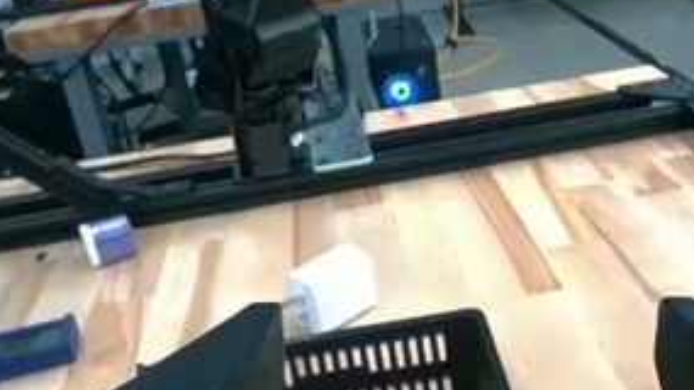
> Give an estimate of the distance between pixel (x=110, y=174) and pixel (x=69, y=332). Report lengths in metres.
0.264
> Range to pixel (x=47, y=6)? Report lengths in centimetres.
179.6
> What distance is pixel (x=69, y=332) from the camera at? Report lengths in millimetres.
514
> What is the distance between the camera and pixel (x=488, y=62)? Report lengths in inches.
134.1
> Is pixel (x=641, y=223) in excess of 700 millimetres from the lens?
no
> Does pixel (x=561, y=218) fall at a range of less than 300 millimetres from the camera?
no
